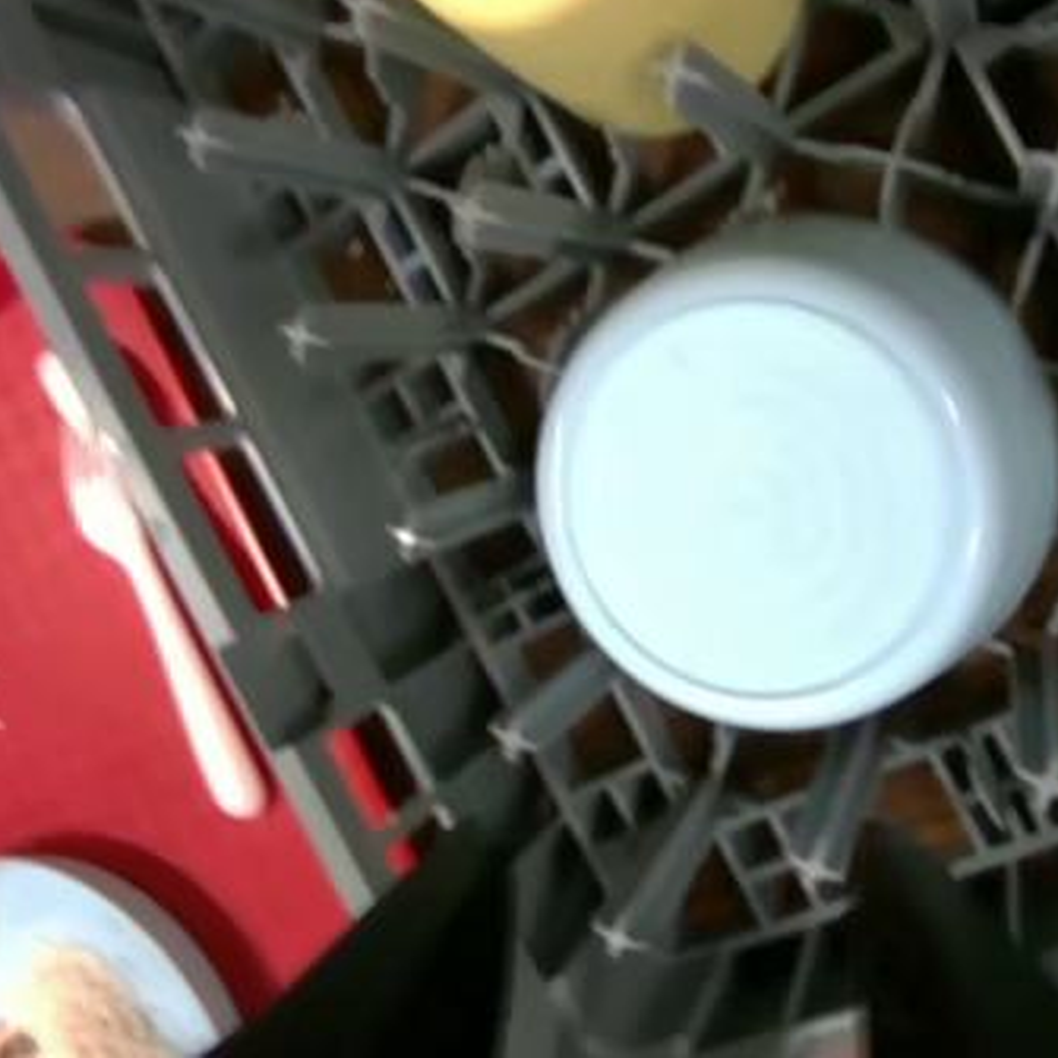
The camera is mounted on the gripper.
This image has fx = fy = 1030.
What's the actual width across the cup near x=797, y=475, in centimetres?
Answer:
10.9 cm
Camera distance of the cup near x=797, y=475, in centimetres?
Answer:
20.1 cm
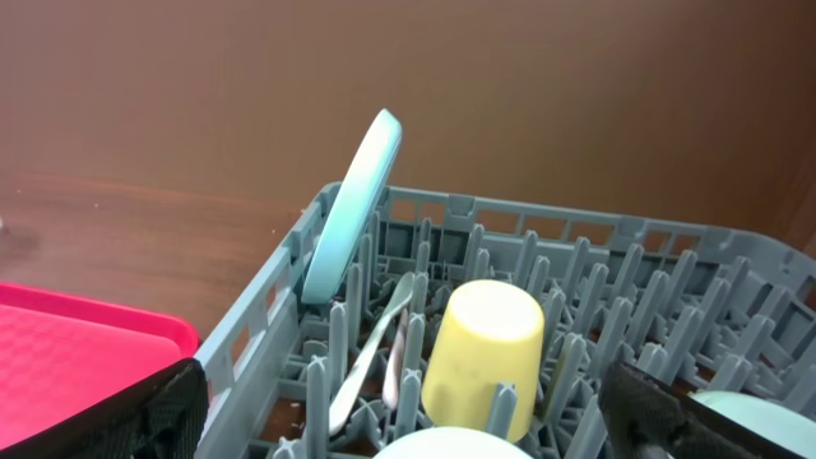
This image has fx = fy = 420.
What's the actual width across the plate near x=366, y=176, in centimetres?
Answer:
2.4 cm
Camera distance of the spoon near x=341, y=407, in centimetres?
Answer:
26.7 cm
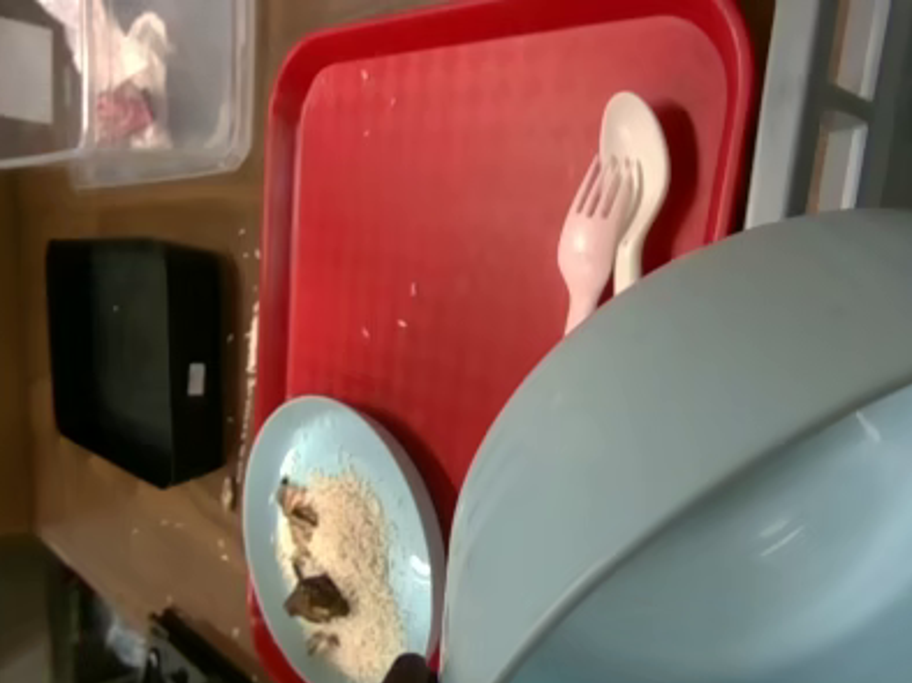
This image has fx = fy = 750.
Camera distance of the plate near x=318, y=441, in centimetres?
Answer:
45.4 cm
